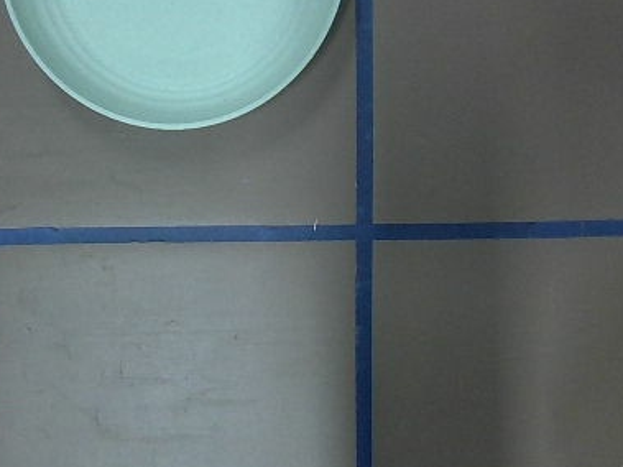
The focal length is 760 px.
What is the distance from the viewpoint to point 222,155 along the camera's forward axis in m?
0.463

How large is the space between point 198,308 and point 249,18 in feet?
0.584

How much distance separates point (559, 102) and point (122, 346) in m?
0.305

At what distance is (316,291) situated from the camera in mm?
470

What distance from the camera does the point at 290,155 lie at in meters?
0.463

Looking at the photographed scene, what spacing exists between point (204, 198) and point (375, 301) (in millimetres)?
123

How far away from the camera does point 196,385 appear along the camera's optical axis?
18.64 inches

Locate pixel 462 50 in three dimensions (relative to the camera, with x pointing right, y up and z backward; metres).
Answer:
(0.089, 0.109, -0.460)

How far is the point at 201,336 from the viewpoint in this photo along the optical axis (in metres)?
0.471

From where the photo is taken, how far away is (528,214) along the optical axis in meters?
0.467

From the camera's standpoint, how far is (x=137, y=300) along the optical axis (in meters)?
0.469

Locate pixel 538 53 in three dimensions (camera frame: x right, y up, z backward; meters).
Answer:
(0.134, 0.106, -0.460)

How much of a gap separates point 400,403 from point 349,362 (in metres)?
0.041

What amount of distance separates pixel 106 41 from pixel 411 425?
300 millimetres

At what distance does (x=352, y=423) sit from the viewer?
476 mm

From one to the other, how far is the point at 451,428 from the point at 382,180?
0.527 feet

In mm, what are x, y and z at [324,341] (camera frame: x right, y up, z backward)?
(8, -67, -472)

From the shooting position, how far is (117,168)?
18.23 inches
